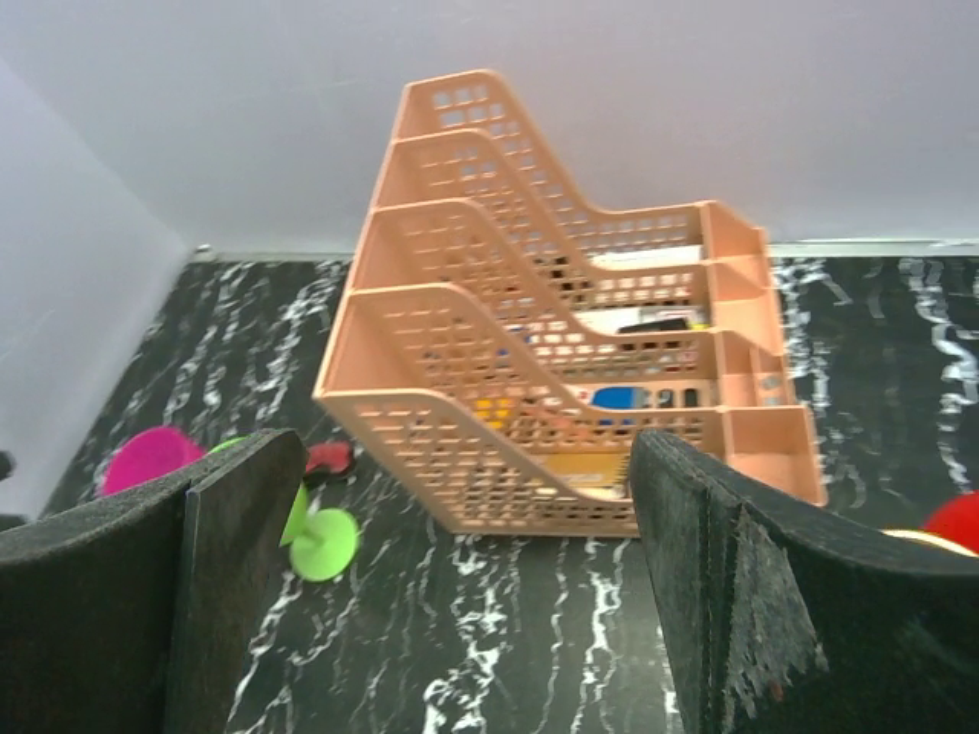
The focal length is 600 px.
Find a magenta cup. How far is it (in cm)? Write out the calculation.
Position in the image: (161, 450)
Edge pixels: (107, 471), (190, 438)
Apparent span = √((190 - 107)² + (471 - 438)²) = 89 px
Actual span ≈ 8.0 cm
Distance from the camera = focal length · actual span / apparent span = 600 · 8.0 / 89 = 53.9 cm
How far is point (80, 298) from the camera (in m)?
0.814
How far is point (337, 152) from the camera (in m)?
0.725
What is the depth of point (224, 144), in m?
0.757
